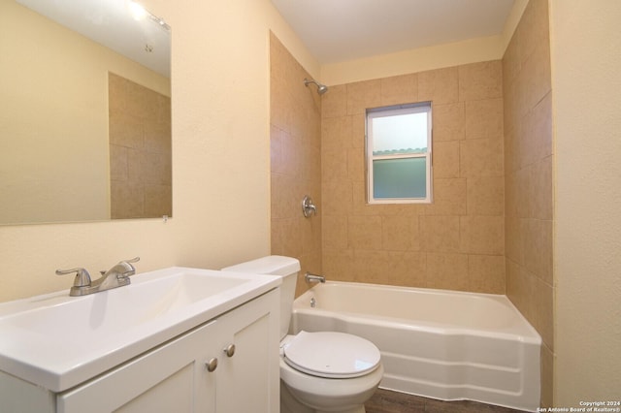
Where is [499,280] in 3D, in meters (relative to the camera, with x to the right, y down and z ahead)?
(1.53, 0.60, 2.33)

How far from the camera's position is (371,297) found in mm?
2549

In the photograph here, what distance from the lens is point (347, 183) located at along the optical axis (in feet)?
9.05

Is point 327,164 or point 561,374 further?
point 327,164

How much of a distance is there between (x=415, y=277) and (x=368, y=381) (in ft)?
4.95

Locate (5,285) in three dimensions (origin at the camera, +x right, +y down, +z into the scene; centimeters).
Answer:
(-77, 20, 72)

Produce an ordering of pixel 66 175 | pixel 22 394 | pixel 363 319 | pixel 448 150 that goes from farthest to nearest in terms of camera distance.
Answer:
pixel 448 150 → pixel 363 319 → pixel 66 175 → pixel 22 394

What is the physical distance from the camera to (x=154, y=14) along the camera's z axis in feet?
3.67

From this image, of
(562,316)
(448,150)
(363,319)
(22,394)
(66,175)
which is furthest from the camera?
(448,150)

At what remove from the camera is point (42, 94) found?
0.81 metres

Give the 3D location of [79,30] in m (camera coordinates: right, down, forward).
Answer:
(-0.73, -0.56, 0.91)

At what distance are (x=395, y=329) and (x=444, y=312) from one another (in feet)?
2.74

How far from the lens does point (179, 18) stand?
4.03 feet

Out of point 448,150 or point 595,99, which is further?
point 448,150

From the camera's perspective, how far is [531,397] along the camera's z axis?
1582mm

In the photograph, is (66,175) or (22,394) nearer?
(22,394)

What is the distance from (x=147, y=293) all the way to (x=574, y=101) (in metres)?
1.78

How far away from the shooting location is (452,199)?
2.46 meters

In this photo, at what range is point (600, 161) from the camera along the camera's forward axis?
997 millimetres

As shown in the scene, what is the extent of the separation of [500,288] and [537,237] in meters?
0.90

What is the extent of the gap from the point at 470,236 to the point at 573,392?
1.33 metres

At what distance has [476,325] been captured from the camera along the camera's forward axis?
2.21 meters

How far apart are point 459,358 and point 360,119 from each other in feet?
6.71
